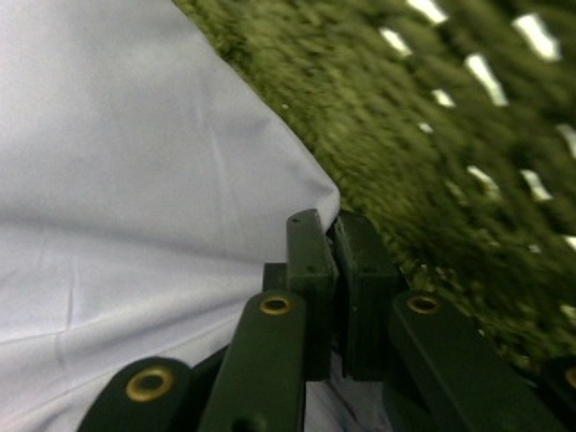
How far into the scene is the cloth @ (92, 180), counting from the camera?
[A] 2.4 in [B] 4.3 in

[B] 4.3 in

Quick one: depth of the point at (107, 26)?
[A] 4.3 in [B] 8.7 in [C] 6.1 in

[A] 4.3 in

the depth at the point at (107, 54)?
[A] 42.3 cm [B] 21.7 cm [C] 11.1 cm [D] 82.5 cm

[C] 11.1 cm

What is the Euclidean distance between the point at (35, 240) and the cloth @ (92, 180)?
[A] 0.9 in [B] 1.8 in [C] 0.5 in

[A] 0.9 in

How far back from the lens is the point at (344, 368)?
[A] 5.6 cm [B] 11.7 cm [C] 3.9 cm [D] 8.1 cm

[D] 8.1 cm

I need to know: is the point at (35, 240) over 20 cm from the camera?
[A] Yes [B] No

[B] No

